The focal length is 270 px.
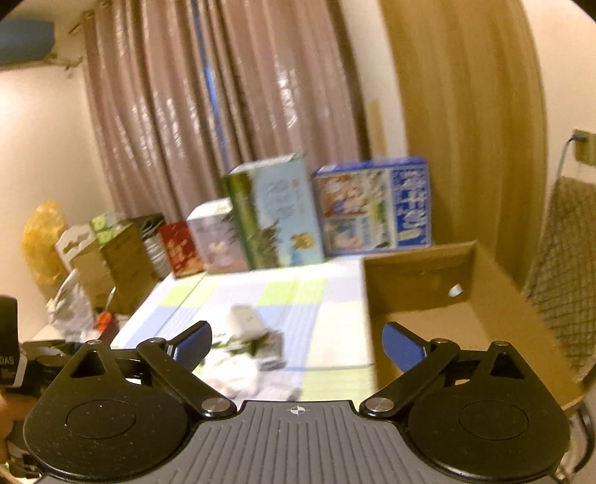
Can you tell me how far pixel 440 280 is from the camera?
1.448 feet

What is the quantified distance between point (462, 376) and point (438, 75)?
29.53 inches

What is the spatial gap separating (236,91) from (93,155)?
1.22 metres

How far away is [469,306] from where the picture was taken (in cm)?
44.6

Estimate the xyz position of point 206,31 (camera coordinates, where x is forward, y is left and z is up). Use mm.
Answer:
(1129, 505, 1275)

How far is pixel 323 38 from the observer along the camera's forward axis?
44.73 inches

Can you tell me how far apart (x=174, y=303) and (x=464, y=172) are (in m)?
0.86

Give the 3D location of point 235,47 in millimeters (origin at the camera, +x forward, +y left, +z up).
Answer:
(1192, 336, 1163)

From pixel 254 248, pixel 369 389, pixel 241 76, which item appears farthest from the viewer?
pixel 241 76

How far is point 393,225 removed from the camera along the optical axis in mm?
653

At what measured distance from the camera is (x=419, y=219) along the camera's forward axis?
62.7cm

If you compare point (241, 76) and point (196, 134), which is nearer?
point (241, 76)

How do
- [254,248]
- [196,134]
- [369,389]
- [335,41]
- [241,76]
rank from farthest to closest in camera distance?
[196,134]
[241,76]
[335,41]
[254,248]
[369,389]

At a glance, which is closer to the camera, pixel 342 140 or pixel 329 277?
pixel 329 277

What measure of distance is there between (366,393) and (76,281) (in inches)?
50.45

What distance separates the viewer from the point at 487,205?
2.219ft

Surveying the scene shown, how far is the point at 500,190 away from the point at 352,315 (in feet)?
1.98

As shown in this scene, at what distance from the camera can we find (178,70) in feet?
4.18

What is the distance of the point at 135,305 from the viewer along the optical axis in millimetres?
1259

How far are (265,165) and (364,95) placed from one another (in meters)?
0.95

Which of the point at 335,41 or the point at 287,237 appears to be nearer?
the point at 287,237

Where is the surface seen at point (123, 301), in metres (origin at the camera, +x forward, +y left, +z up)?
(1.164, 0.843, -0.210)

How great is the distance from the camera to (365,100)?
3.878ft
